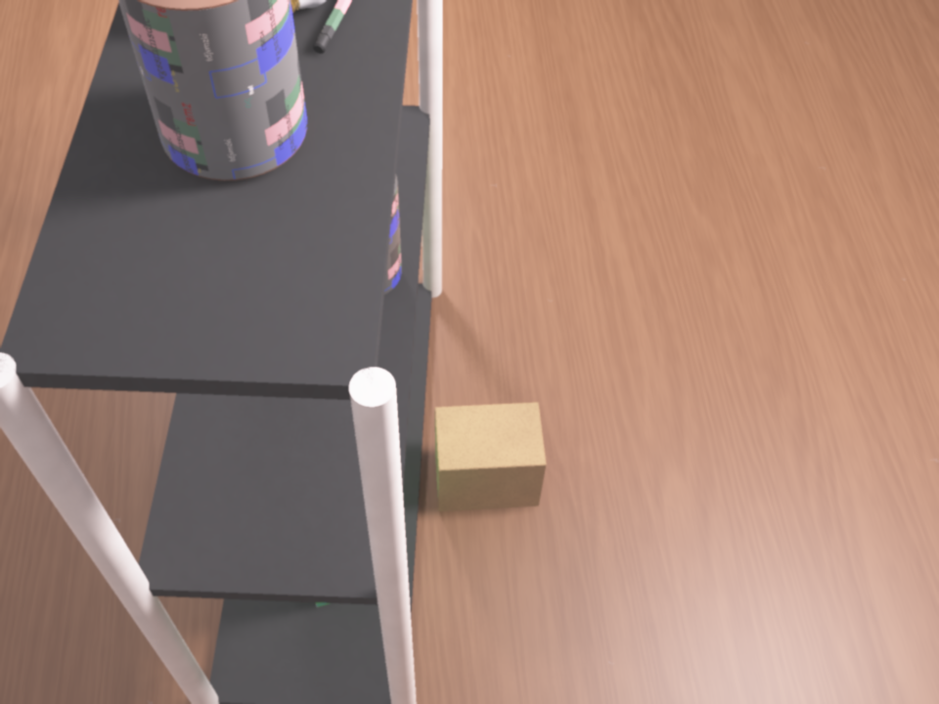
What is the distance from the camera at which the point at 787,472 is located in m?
1.023

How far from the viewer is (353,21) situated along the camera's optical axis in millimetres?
593

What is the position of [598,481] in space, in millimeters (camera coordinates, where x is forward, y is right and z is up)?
(1013, 124, -125)

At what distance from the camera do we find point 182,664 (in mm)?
769

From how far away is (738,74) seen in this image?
134.4cm

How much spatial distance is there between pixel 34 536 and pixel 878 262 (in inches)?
36.36

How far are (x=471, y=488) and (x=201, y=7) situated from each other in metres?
0.596

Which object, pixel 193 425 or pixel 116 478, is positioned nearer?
pixel 193 425

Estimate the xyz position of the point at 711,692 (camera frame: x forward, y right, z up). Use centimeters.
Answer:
(90.2, 20.8, -29.3)

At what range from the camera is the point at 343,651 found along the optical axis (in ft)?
2.959

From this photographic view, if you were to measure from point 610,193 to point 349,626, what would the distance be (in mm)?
590

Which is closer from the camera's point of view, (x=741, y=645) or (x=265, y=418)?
(x=265, y=418)

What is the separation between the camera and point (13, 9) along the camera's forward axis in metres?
1.382

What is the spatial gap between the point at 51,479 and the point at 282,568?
0.194 m

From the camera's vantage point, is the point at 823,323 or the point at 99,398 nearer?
the point at 99,398

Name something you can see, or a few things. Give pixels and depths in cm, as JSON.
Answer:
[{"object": "box", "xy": [489, 457], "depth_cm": 92.9}]

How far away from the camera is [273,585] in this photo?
0.670m

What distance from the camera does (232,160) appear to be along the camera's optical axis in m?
0.506
